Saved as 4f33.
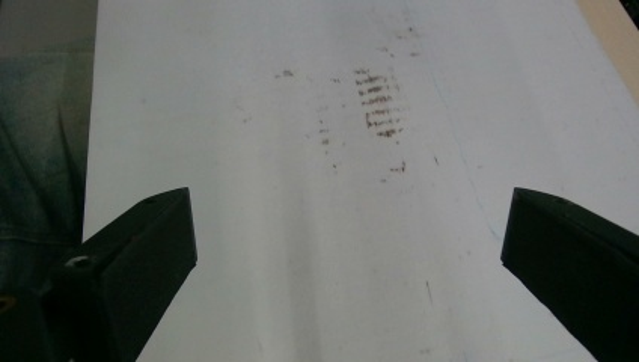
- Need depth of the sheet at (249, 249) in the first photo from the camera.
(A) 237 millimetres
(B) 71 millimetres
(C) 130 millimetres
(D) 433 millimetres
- (A)
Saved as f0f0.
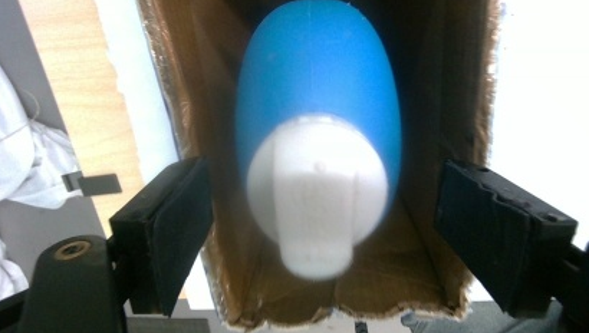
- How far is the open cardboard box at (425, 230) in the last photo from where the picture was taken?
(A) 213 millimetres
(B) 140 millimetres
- (B)
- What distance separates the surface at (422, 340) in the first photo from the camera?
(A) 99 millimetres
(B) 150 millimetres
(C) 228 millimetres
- (C)
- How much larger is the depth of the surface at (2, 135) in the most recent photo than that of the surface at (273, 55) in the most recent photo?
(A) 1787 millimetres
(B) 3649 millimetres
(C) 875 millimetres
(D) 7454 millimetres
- (C)
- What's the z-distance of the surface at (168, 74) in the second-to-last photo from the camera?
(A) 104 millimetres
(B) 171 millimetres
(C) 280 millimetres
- (C)
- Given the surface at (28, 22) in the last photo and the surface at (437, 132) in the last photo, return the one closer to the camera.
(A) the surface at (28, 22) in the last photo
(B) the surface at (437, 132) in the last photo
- (B)
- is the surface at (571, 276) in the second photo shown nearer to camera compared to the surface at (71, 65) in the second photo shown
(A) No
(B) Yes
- (B)
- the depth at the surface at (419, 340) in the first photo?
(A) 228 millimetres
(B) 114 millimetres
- (A)
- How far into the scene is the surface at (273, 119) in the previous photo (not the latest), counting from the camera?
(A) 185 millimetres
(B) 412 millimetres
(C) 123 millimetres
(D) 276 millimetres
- (D)
